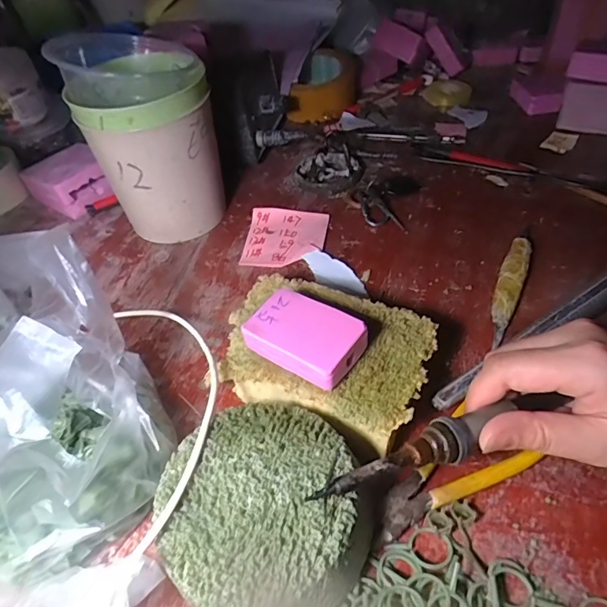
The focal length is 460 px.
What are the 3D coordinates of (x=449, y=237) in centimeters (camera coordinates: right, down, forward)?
(13.2, -5.9, 41.7)

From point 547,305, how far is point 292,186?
0.899ft

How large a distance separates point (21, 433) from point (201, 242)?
266 millimetres

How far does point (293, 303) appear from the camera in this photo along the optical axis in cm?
29.4

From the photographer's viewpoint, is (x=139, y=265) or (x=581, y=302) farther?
(x=139, y=265)

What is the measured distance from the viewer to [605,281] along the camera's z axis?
339mm

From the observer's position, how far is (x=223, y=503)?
224 mm

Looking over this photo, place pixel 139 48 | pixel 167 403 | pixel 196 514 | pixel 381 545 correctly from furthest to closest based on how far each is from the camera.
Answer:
pixel 139 48
pixel 167 403
pixel 381 545
pixel 196 514

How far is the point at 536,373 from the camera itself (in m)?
0.234

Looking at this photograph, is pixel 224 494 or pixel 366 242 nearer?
pixel 224 494

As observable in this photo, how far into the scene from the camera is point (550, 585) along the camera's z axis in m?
0.231

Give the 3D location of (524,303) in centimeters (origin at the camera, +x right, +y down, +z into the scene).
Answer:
(17.3, 0.0, 36.1)

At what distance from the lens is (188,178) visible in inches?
15.83

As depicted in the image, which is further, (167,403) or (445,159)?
(445,159)

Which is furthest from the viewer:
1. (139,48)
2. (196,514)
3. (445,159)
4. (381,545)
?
(445,159)

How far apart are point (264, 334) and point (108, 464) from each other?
115mm

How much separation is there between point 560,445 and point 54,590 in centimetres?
25.5

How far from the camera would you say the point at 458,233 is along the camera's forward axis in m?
0.420

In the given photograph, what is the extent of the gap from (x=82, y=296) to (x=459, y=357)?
0.817 feet

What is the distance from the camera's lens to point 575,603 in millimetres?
225

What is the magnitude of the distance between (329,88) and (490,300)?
1.147 ft

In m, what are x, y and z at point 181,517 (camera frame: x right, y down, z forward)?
(-0.059, 0.104, 0.225)

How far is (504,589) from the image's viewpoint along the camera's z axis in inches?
9.11
